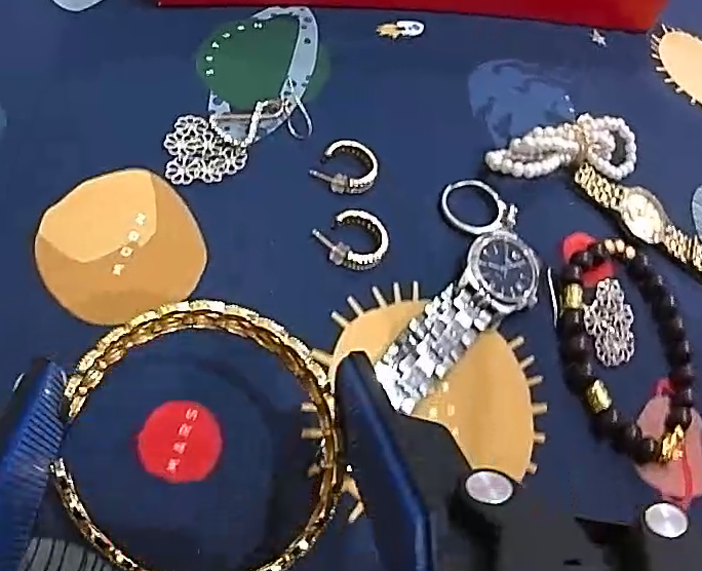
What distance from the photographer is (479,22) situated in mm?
243

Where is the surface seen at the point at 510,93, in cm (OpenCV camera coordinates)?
(6.2, -6.9, 22.5)

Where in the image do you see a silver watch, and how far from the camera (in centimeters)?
(498, 269), 17.9 centimeters

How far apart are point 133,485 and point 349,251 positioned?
0.08 metres

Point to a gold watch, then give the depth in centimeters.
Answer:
(645,217), 20.8 centimeters

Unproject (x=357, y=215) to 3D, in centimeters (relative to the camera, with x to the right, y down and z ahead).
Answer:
(0.2, -2.0, 18.0)

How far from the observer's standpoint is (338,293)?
0.17m

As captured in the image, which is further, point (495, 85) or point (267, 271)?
point (495, 85)

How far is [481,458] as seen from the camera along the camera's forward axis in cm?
15.6

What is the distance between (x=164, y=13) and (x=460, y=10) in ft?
0.39

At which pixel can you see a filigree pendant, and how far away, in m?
(204, 146), 0.181 m

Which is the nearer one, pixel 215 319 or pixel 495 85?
pixel 215 319

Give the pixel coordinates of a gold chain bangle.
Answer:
[194,318]

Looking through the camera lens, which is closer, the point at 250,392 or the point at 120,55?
the point at 250,392

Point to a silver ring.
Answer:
(468, 202)

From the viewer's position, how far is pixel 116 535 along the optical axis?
125 mm

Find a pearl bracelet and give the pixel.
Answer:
(554, 146)

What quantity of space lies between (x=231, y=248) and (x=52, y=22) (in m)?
0.12

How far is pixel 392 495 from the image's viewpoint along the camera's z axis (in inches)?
3.50

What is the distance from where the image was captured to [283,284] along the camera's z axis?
0.17m

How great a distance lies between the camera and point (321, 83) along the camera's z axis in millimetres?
206

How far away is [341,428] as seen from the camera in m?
0.12

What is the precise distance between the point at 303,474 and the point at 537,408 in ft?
0.22
